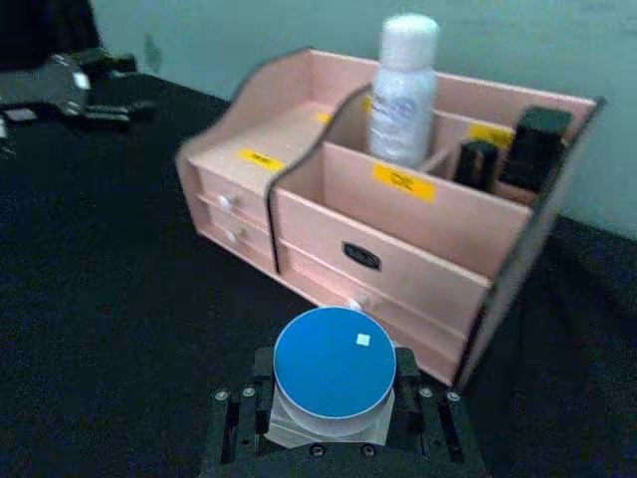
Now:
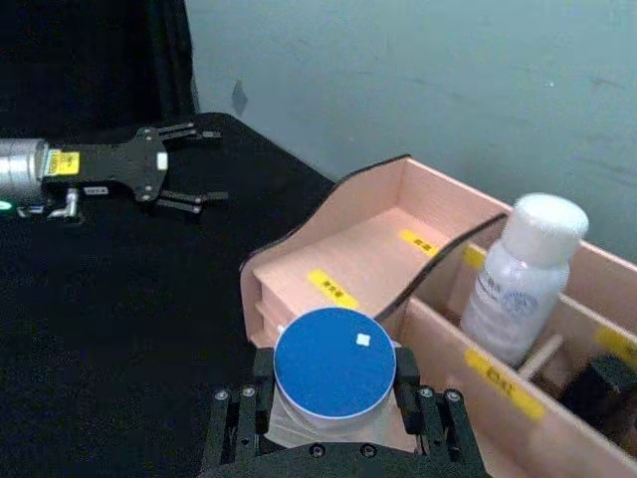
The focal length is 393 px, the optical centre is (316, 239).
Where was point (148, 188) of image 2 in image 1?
[74, 104]
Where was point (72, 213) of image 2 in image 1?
[3, 135]
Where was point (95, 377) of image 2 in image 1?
[58, 286]
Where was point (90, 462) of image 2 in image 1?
[70, 342]
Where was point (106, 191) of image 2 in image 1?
[30, 115]
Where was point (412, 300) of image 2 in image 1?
[326, 144]
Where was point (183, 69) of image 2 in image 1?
[88, 37]
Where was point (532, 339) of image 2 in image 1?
[423, 147]
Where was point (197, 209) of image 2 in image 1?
[126, 118]
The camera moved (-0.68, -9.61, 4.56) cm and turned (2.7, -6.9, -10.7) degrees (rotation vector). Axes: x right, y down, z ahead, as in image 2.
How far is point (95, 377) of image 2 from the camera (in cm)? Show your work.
Same point in image 1: (58, 286)
Lens distortion: small
With the camera's turn undone = (58, 286) rotated by (-2.7, 6.9, 10.7) degrees = (115, 259)
Parallax in y = 259 - 377 = -118 px
Pixels from centre = 259 - 239 = 20 px
Depth = (focal length * move down - pixels from centre * move ahead) / parallax = (393 * (-9.61) - 20 * 4.56) / (-118) = (-3776.73 - 91.2) / (-118) = -3867.93 / (-118) = 32.8 cm
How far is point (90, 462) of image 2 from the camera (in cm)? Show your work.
Same point in image 1: (70, 342)
Lens distortion: small
With the camera's turn undone = (70, 342) rotated by (-2.7, 6.9, 10.7) degrees = (114, 314)
Parallax in y = 314 - 462 = -148 px
Pixels from centre = 314 - 239 = 75 px
Depth = (focal length * move down - pixels from centre * move ahead) / parallax = (393 * (-9.61) - 75 * 4.56) / (-148) = (-3776.73 - 342) / (-148) = -4118.73 / (-148) = 27.8 cm
